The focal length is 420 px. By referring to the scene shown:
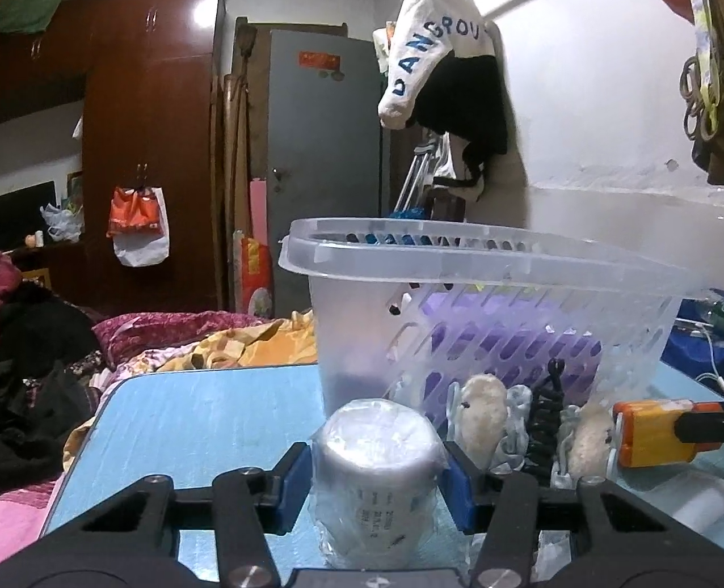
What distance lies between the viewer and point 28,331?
85.4 centimetres

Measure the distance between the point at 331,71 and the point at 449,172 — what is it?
1459 mm

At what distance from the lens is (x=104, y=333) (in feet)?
3.503

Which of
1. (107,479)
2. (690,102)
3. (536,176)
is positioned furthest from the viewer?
(536,176)

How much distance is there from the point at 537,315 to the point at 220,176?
2459 millimetres

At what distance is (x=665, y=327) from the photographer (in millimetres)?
246

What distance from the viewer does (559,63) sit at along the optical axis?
1.036 meters

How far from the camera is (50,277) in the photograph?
1.992 m

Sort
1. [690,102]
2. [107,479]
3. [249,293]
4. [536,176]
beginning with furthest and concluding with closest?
[249,293]
[536,176]
[690,102]
[107,479]

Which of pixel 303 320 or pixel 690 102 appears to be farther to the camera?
pixel 303 320

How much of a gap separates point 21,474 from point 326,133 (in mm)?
2439

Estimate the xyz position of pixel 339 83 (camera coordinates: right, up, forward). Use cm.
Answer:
(-14.9, 136.4, 247.9)

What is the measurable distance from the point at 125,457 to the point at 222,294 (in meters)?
2.260

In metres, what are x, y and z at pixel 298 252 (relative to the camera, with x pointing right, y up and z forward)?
(-0.031, 0.021, 0.203)

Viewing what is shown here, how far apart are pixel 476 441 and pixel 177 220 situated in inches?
89.87

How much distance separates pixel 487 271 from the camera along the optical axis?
197 mm

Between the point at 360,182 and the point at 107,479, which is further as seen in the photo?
the point at 360,182

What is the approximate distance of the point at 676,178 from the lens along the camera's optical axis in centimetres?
72.3

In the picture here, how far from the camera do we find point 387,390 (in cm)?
22.7

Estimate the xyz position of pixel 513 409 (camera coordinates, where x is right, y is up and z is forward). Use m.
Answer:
(0.073, -0.054, 0.190)

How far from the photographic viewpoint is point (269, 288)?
2.606 metres

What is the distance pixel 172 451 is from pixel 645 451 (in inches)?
11.69

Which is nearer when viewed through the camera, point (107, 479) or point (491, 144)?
point (107, 479)
